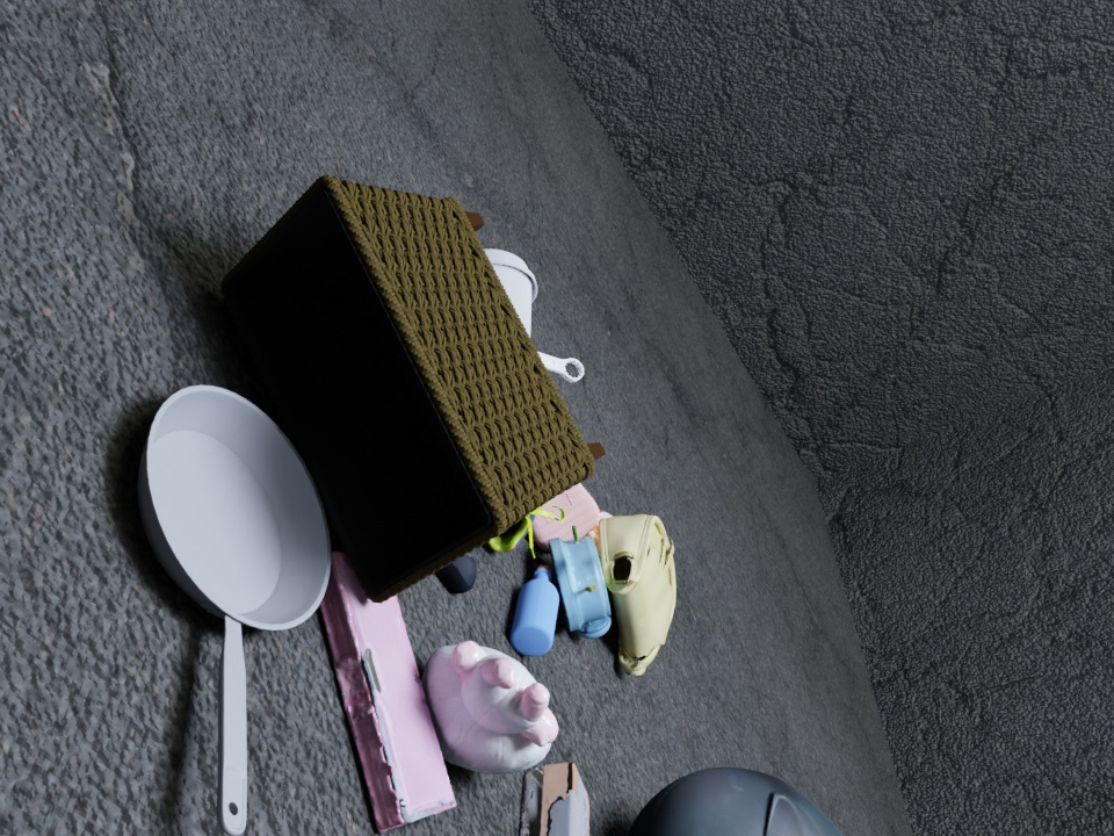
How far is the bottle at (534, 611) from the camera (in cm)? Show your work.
Endpoints: (542, 566), (529, 656)
Real size ≈ 10.6 cm
Size in the image = sqrt((542 - 529)^2 + (656 - 566)^2) = 91 px
Focal length ≈ 1060 px
Depth = focal length * real size / size in the image = 1060 * 10.6 / 91 = 123.5 cm
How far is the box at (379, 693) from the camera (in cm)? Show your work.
Endpoints: (340, 553), (412, 822)
Real size ≈ 23.9 cm
Size in the image = sqrt((412 - 340)^2 + (822 - 553)^2) = 278 px
Depth = focal length * real size / size in the image = 1060 * 23.9 / 278 = 91.1 cm
